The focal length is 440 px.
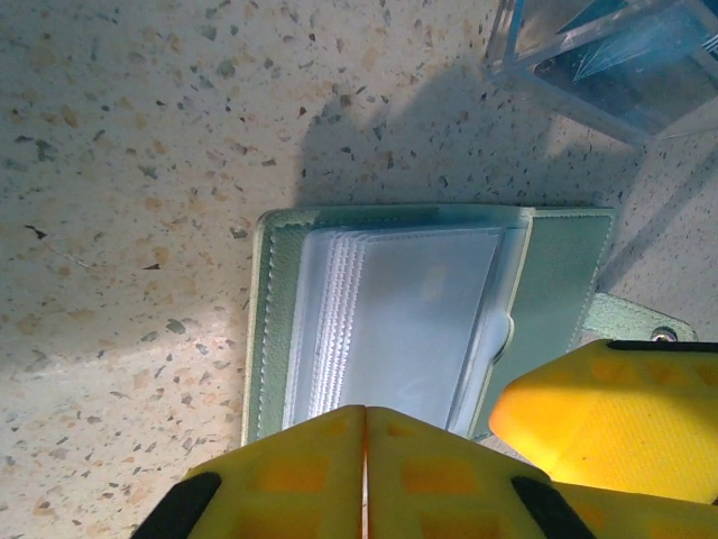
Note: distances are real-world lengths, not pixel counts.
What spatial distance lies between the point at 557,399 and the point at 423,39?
9.7 centimetres

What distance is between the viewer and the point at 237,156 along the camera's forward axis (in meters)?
0.096

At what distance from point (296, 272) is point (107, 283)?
0.040 meters

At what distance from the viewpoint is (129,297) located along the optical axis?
0.309ft

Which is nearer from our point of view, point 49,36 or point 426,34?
point 49,36

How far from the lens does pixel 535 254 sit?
0.161m

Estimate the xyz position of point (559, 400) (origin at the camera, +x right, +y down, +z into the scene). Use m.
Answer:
(0.050, 0.033, 0.109)

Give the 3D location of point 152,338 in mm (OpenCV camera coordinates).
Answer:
(-48, 16, 100)

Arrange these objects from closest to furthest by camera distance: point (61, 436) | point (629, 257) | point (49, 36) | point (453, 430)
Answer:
point (49, 36)
point (61, 436)
point (453, 430)
point (629, 257)

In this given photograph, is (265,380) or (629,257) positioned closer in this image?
(265,380)

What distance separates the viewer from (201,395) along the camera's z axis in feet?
0.371

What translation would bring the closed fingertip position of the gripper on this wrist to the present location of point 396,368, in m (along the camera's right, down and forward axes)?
(0.010, -0.004, 0.040)

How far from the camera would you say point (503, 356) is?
0.574 ft

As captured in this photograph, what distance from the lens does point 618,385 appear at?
0.351 feet

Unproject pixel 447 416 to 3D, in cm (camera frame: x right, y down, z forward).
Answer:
(3.3, 5.5, 16.4)

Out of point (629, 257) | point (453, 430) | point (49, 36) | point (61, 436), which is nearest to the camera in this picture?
point (49, 36)

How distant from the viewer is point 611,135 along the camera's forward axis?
0.174 metres

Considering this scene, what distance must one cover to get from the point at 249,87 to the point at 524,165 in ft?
0.326

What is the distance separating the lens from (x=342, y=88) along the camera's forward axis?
0.103 m

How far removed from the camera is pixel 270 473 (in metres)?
0.068

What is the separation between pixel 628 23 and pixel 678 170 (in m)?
0.138

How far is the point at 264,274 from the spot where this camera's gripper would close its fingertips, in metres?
0.041

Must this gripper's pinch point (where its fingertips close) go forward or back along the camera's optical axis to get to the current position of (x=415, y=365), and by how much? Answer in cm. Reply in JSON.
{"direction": "forward", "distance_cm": 4.5}

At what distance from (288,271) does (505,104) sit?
0.283ft

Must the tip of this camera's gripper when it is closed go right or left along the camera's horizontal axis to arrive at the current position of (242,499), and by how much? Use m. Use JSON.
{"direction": "left", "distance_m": 0.017}

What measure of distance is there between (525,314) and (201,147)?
135 millimetres

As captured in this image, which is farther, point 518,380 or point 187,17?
point 518,380
